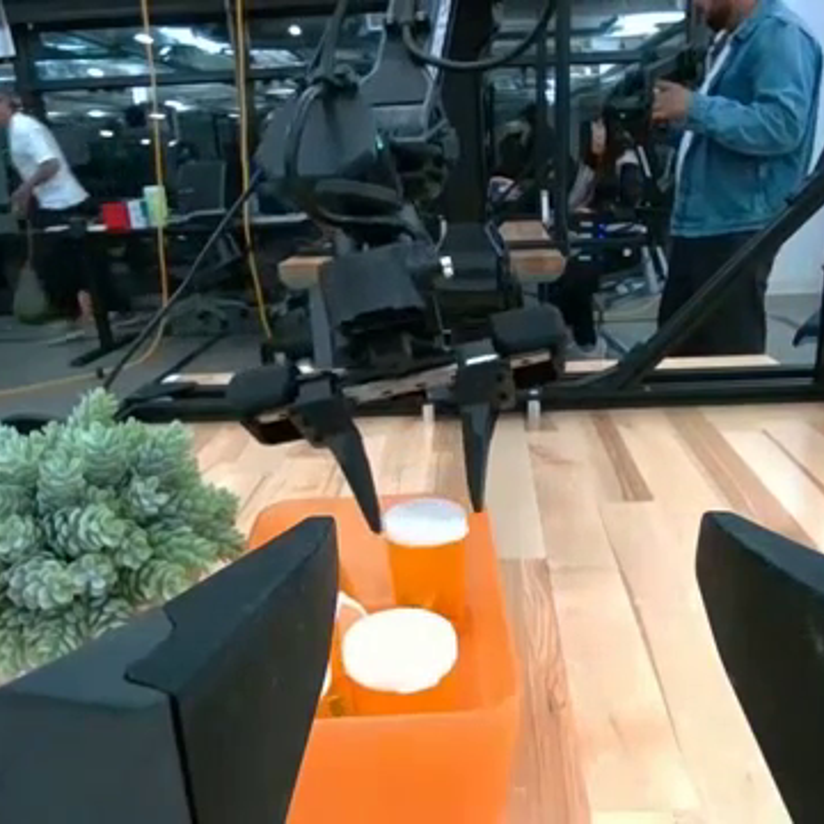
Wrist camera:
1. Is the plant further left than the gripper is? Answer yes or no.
yes
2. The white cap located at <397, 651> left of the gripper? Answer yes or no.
yes
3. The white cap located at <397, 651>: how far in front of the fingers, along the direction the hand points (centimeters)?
about 14.6 cm
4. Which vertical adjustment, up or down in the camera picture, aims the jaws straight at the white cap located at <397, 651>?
down
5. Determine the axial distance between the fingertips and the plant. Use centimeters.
about 17.6 cm
